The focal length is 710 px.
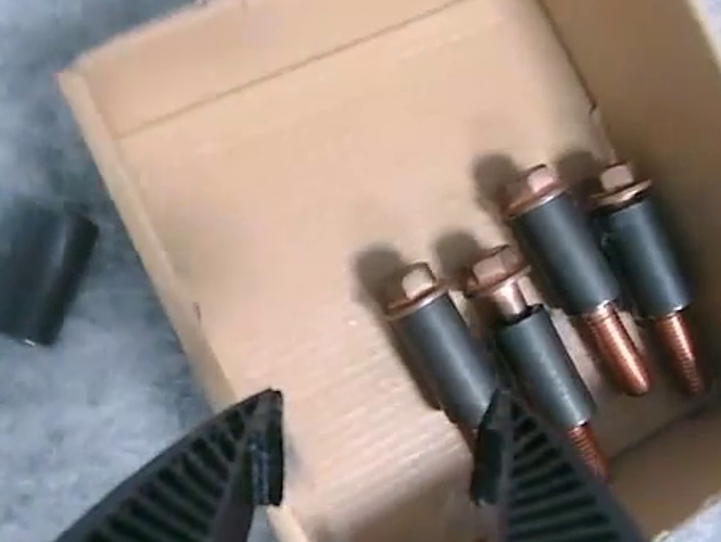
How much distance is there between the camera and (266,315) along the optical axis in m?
0.202

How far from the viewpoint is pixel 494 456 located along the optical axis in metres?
0.111

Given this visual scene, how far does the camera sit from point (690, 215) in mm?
219

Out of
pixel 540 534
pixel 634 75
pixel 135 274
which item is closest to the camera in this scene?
pixel 540 534

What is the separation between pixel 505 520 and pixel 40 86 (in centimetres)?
17.1

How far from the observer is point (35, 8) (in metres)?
0.199

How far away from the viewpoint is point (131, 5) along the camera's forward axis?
20.6 cm

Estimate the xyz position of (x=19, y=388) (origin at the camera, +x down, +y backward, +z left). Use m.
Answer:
(0.031, -0.185, 0.089)

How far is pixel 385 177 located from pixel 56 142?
9.4cm

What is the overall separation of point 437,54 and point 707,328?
120 mm

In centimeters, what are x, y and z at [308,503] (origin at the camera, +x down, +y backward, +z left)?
(6.4, -19.8, 1.4)

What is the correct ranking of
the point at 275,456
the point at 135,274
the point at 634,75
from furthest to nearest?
the point at 634,75 > the point at 135,274 > the point at 275,456

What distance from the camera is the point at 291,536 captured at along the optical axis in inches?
5.80

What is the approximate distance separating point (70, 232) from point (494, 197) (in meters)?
0.124

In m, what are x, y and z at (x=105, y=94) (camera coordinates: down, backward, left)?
(-0.043, -0.172, 0.061)

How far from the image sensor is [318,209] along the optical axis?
0.690ft

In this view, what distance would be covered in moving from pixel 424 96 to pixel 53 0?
11.1cm

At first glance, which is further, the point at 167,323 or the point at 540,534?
the point at 167,323

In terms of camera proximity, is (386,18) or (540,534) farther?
(386,18)

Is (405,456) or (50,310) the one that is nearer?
(50,310)

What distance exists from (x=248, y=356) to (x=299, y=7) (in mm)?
94

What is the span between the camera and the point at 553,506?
0.096m

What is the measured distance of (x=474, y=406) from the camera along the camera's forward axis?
19.7cm
